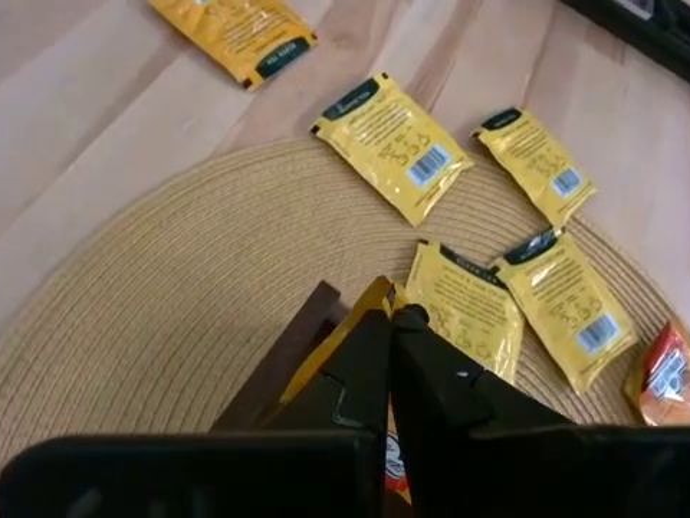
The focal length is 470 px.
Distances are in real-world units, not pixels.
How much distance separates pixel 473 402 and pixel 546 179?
241 mm

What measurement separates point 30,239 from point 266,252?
0.301 ft

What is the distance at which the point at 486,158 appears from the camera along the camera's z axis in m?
0.274

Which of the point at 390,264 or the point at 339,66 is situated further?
the point at 339,66

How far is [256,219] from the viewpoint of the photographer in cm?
21.5

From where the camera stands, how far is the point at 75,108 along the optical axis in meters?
0.210

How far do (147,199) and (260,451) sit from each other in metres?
0.191

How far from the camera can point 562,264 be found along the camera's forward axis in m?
0.254

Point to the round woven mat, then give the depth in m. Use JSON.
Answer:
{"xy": [109, 346], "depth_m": 0.175}

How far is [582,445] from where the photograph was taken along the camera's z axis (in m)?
0.035

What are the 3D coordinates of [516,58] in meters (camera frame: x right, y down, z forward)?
(0.123, -0.144, 0.331)

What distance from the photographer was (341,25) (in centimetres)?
28.8

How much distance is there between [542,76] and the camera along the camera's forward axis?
331 millimetres

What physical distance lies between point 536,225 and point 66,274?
0.233 m

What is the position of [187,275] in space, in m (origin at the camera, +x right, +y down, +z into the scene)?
(-0.065, 0.007, 0.195)

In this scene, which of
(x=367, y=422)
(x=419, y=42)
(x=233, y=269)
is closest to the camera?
(x=367, y=422)

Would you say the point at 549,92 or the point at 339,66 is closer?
the point at 339,66

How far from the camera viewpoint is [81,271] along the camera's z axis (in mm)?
183
